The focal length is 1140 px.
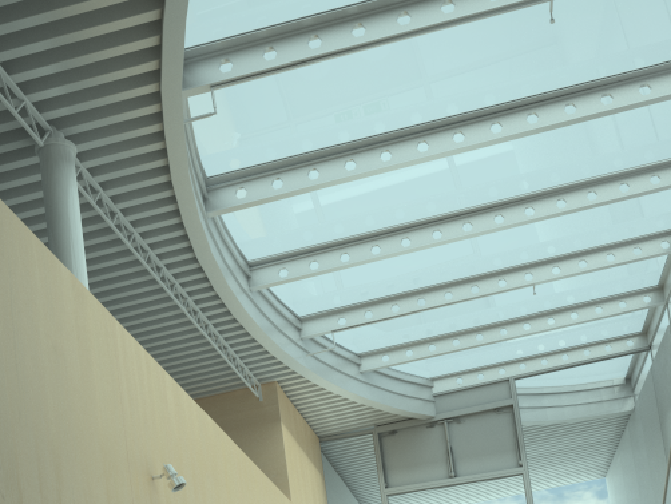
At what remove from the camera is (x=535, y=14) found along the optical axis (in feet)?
28.7

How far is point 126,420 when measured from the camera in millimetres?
7309

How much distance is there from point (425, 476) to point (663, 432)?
10.8 ft

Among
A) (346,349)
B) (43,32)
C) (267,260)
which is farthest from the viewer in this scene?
(346,349)

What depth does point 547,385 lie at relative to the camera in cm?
1589

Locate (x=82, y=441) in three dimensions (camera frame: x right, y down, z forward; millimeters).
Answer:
(-1412, 1022, 6408)

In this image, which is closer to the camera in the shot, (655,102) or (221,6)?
(221,6)

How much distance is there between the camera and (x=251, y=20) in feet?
26.9

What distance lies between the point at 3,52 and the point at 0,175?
4.68ft

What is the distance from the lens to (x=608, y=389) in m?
15.7

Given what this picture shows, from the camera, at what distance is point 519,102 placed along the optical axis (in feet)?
32.0

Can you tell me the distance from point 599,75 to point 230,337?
441 centimetres

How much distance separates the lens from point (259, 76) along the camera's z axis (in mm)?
8300

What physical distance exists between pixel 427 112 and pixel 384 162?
513 millimetres

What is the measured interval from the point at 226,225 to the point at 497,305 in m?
4.39

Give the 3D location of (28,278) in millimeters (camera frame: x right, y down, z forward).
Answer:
(-1581, 156, 6246)

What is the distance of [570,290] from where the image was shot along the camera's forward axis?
13.9m

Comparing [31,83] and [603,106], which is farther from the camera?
[603,106]

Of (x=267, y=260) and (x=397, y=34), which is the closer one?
(x=397, y=34)

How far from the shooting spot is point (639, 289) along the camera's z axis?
1435 cm

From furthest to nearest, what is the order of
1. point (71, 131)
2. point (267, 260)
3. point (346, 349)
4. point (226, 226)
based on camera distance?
1. point (346, 349)
2. point (267, 260)
3. point (226, 226)
4. point (71, 131)

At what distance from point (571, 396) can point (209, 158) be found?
789 cm

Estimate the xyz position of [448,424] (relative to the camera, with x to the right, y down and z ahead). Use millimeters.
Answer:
(1556, 2297, 15932)
